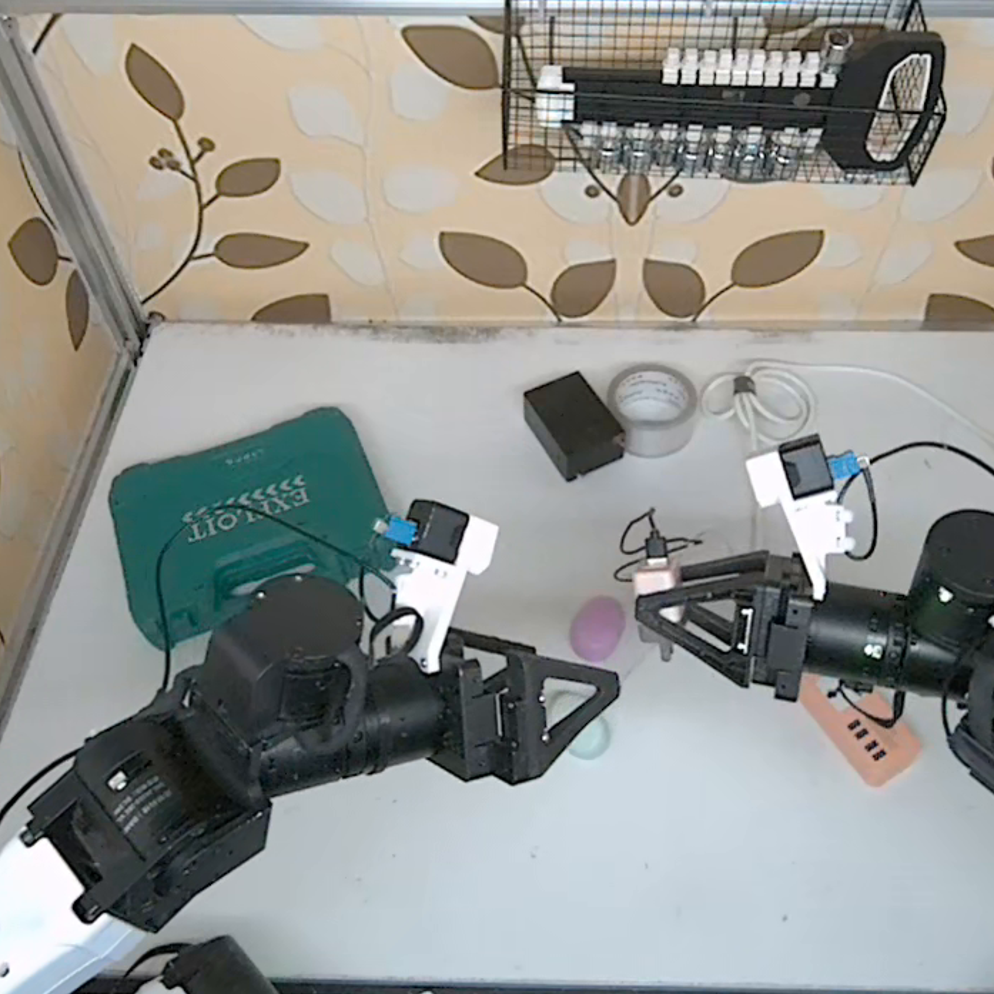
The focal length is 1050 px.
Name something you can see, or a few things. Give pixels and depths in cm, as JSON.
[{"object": "black white tool set", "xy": [879, 101], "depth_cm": 84.9}]
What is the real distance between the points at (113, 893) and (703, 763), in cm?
55.7
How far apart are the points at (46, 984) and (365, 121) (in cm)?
81.6
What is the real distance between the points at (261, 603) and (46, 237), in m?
0.798
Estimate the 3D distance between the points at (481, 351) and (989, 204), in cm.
57.9
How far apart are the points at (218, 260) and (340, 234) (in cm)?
15.0
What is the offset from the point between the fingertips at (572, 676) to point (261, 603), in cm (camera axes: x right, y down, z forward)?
-14.7, -6.9, -15.1
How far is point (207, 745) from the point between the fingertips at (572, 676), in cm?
22.3
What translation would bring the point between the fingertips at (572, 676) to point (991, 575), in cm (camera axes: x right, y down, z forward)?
21.5, -7.6, -10.5
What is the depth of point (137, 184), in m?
1.118
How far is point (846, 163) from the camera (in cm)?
89.7
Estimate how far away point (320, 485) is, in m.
1.053
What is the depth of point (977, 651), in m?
0.564
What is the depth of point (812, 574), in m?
0.608
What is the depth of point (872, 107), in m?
0.856
